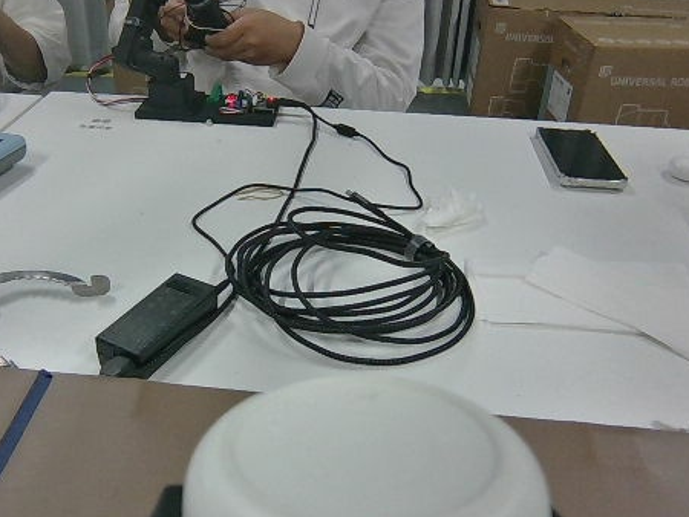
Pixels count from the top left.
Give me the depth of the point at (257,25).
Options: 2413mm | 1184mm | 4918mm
1184mm

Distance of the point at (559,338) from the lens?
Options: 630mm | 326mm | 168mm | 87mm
630mm

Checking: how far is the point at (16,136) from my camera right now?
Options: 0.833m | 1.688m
0.833m

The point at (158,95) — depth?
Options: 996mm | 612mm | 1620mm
996mm

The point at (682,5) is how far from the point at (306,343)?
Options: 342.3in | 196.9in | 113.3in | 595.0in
113.3in

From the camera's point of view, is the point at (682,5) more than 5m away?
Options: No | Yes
No

